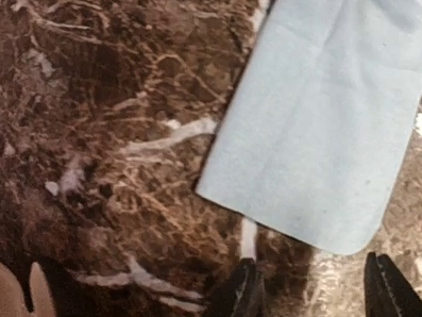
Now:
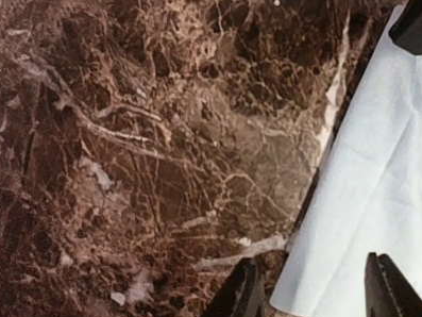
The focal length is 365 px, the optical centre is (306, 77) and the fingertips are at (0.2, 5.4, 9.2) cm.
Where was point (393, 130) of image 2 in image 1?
[330, 8]
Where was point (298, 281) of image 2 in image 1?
[227, 168]
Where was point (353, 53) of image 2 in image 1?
out of view
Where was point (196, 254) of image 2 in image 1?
[125, 138]
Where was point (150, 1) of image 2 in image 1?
out of view
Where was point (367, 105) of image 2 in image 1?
out of view
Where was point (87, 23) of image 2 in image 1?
out of view
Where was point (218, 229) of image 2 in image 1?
[147, 110]
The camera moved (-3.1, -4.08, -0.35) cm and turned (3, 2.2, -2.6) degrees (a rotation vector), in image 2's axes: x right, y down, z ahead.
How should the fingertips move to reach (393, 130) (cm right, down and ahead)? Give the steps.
In image 1: (330, 8)
Lens distortion: small
Corrected for the turn = (330, 8) rotated by (-3, -2.2, 2.6) degrees = (318, 29)
Disparity in y = 29 − 130 = -101 px
Pixels from centre = 29 − 77 = -48 px
Depth = (focal length × move down − pixels from centre × move ahead) / disparity = (365 × (-4.08) − (-48) × (-0.35)) / (-101) = (-1489.2 − 16.8) / (-101) = -1506 / (-101) = 14.9 cm
Right of the camera = (x − centre x) × depth / focal length = (393 − 306) × 14.9 / 365 = 3.6 cm
Down from the camera = (y − centre y) × depth / focal length = (130 − 77) × 14.9 / 365 = 2.2 cm
From the fingertips = (right, down, depth) − fingertips = (3.6, 2.2, 14.9) − (0.2, 5.4, 9.2) = (3.4, -3.2, 5.7) cm
Between the fingers? no
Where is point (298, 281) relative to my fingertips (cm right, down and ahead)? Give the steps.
In image 1: (227, 168)
Lens distortion: too large to triangulate
Depth ≈ 12.6 cm
Right of the camera ≈ -0.3 cm
Down from the camera ≈ 7.8 cm
From the fingertips = (right, down, depth) − fingertips = (-0.3, 7.8, 12.6) − (0.2, 5.4, 9.2) = (-0.5, 2.4, 3.4) cm
Between the fingers? no
